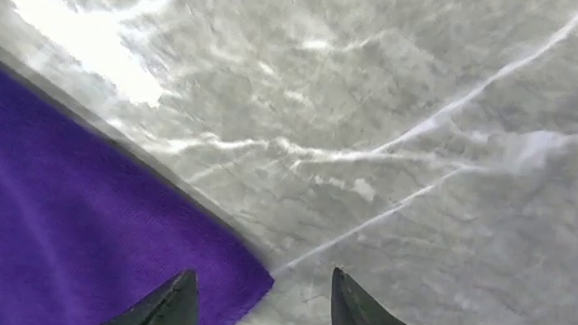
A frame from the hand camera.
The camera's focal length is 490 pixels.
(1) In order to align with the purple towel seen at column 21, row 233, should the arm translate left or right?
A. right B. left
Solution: B
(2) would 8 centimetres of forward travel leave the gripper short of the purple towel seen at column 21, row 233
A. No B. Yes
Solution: A
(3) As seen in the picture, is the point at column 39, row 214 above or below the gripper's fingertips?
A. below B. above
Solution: B
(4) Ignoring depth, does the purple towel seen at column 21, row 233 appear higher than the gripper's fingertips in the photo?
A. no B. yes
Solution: B
